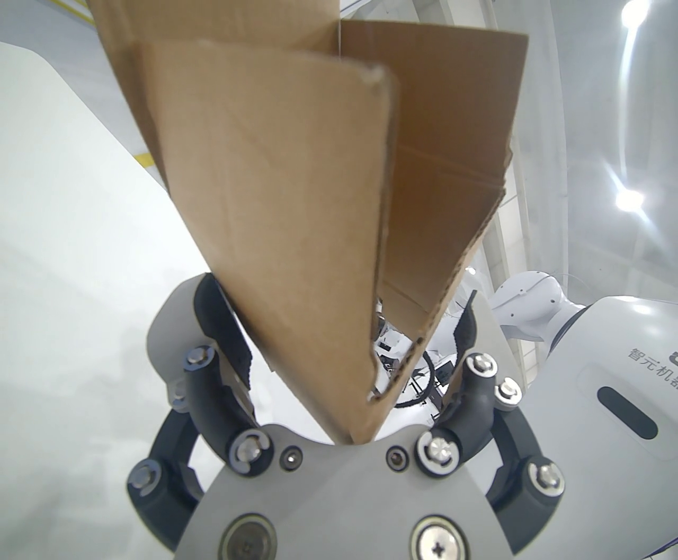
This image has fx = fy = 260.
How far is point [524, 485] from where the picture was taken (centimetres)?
6.1
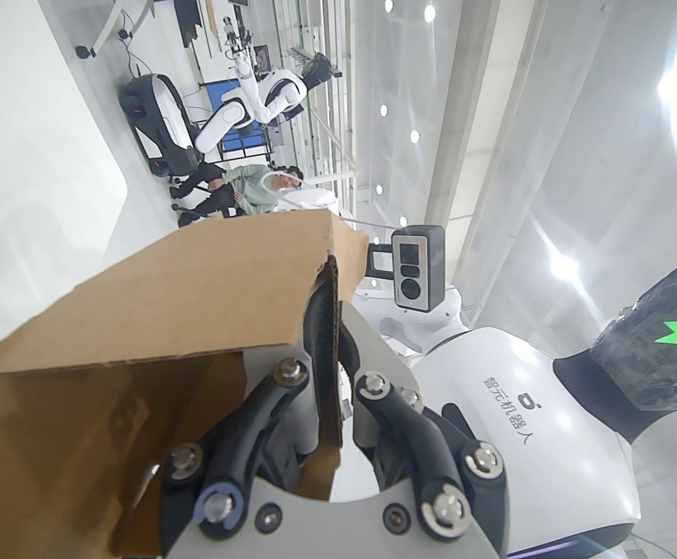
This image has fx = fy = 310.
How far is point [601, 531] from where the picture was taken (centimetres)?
27.2
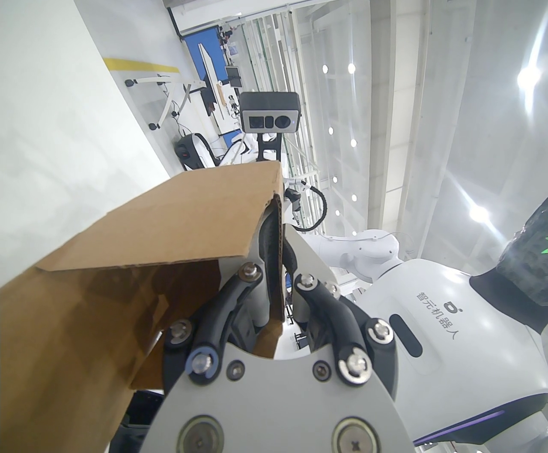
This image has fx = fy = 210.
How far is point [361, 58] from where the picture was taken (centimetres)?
413.3
